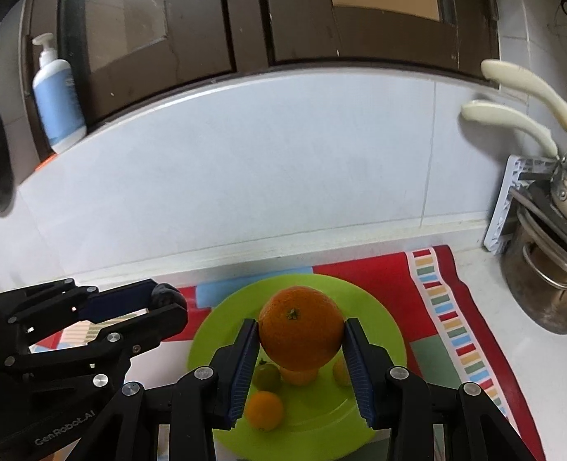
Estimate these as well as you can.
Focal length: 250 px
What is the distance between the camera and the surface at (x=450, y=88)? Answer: approximately 8.3 inches
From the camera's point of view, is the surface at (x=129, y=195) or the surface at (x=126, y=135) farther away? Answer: the surface at (x=129, y=195)
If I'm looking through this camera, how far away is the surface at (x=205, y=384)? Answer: approximately 2.6 inches
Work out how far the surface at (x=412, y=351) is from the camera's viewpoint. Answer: approximately 8.5 inches
